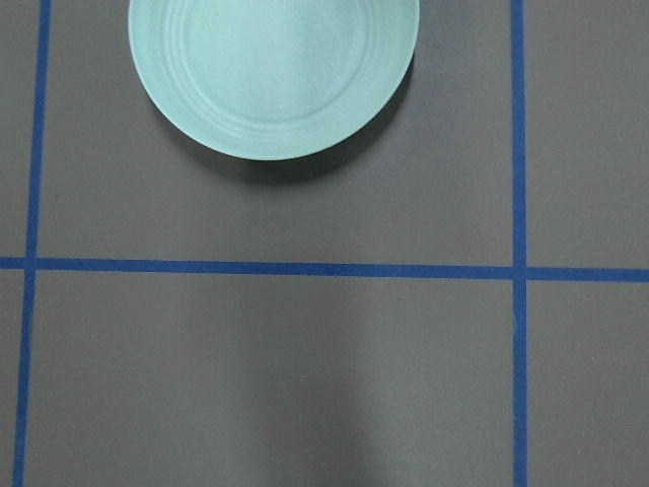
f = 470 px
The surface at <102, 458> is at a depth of 389 millimetres.
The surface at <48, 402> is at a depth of 395 millimetres.
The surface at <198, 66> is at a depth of 389 millimetres.
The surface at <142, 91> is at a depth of 399 millimetres.
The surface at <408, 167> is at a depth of 378 millimetres.
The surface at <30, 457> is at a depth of 394 millimetres.
